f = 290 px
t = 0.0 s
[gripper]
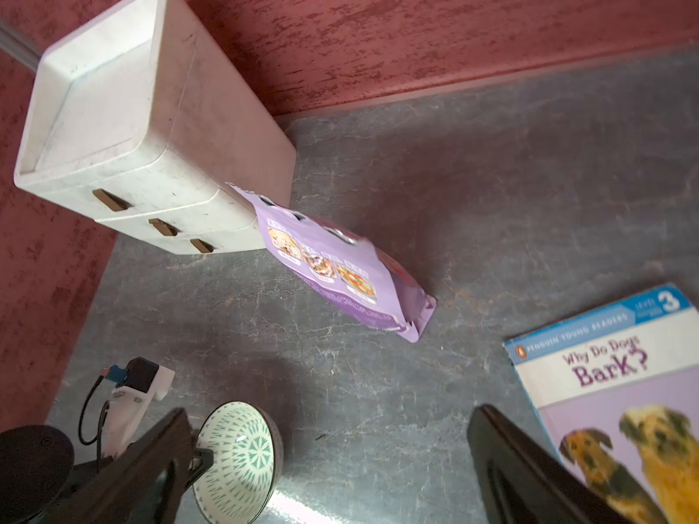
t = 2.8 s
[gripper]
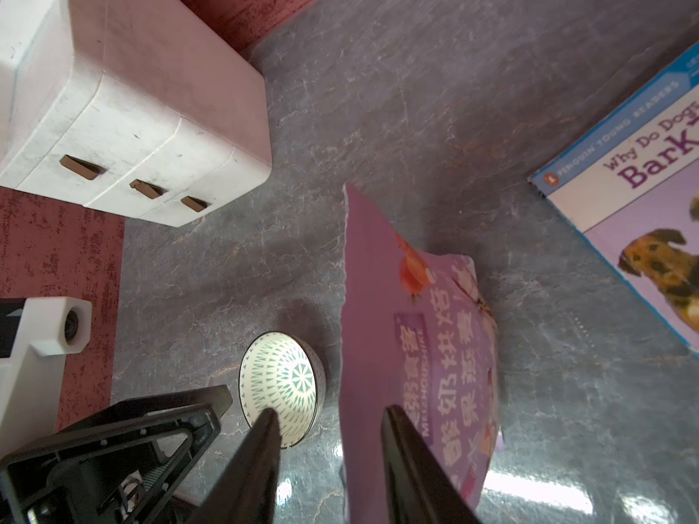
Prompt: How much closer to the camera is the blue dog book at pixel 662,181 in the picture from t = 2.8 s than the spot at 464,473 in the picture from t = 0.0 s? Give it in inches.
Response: 3.0

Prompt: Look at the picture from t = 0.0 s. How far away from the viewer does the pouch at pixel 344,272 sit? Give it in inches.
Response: 10.2

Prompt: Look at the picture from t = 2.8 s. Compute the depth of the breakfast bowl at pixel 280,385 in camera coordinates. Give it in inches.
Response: 14.9

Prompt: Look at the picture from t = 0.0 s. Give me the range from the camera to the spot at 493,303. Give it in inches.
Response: 14.1

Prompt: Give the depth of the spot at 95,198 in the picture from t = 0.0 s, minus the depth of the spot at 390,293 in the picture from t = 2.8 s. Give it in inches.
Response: 8.7

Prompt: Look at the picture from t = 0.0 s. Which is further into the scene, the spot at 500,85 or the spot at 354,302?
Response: spot at 500,85

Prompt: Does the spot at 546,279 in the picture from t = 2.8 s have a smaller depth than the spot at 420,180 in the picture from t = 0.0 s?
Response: Yep

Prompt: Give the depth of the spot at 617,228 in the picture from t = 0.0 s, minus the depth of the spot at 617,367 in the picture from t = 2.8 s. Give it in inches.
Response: 3.5

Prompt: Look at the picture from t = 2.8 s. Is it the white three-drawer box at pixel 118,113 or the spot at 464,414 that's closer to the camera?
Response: spot at 464,414

